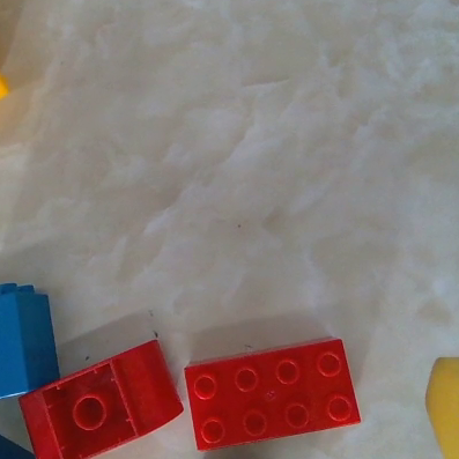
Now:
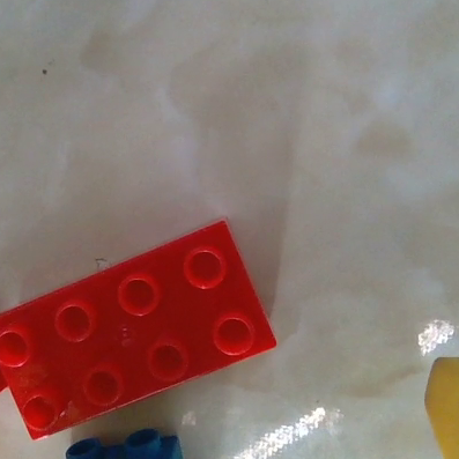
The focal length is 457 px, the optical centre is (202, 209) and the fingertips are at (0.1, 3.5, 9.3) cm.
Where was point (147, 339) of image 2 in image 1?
[287, 399]
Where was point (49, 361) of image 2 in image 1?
[225, 400]
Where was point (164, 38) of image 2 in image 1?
[314, 223]
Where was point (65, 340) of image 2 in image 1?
[238, 389]
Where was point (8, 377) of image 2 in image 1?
[194, 405]
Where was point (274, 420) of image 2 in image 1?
out of view
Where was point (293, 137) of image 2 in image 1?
[380, 297]
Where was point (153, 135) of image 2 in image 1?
[296, 277]
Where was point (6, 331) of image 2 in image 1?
[204, 375]
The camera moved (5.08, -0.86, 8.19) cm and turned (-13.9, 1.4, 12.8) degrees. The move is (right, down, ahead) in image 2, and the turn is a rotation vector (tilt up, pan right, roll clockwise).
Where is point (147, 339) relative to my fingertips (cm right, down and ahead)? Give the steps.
Match in image 1: (287, 399)
Lens distortion: small
With the camera's turn undone = (287, 399) rotated by (13.9, -1.4, -12.8) degrees = (296, 259)
Disparity in x = 296 - 147 = 149 px
Pixels from centre = 296 - 202 = 94 px
Depth = (focal length * move right - pixels from centre * move ahead) / disparity = (457 * 5.08 - 94 * 8.19) / 149 = (2321.56 - 769.86) / 149 = 1551.7 / 149 = 10.4 cm
Right of the camera = (x - centre x) * depth / focal length = (147 - 202) * 10.4 / 457 = -1.3 cm
Down from the camera = (y - centre y) * depth / focal length = (339 - 209) * 10.4 / 457 = 3.0 cm
From the fingertips = (right, down, depth) - fingertips = (-1.3, 3.0, 10.4) - (0.1, 3.5, 9.3) = (-1.4, -0.5, 1.1) cm
Between the fingers? maybe
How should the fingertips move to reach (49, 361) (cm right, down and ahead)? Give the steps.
Match in image 1: (225, 400)
Lens distortion: small
With the camera's turn undone = (225, 400) rotated by (13.9, -1.4, -12.8) degrees = (240, 272)
Disparity in x = 240 - 49 = 191 px
Pixels from centre = 240 - 202 = 38 px
Depth = (focal length * move right - pixels from centre * move ahead) / disparity = (457 * 5.08 - 38 * 8.19) / 191 = (2321.56 - 311.22) / 191 = 2010.34 / 191 = 10.5 cm
Right of the camera = (x - centre x) * depth / focal length = (49 - 202) * 10.5 / 457 = -3.5 cm
Down from the camera = (y - centre y) * depth / focal length = (361 - 209) * 10.5 / 457 = 3.5 cm
From the fingertips = (right, down, depth) - fingertips = (-3.5, 3.5, 10.5) - (0.1, 3.5, 9.3) = (-3.6, 0.0, 1.2) cm
Between the fingers? maybe
